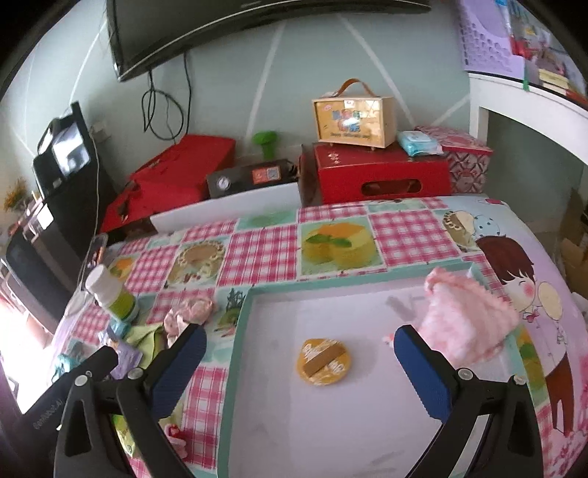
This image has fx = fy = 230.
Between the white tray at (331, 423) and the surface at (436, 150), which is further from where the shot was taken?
The surface at (436, 150).
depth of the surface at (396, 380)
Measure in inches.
7.2 in.
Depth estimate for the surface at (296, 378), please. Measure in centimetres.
20.8 cm.
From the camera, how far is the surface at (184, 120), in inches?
23.7 in.
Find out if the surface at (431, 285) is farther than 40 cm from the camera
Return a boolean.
False
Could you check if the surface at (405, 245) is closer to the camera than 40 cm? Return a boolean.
True
